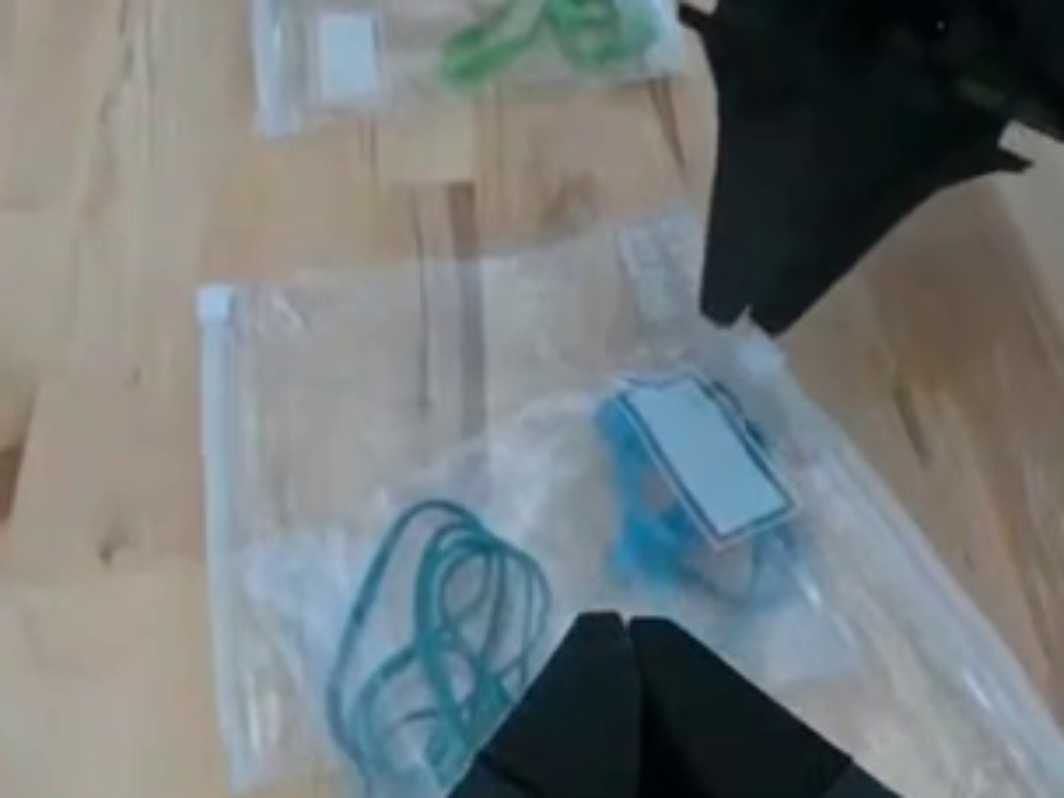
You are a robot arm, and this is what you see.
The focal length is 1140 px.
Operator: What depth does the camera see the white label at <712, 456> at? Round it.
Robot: 12 inches
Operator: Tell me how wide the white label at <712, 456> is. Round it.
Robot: 1 inch
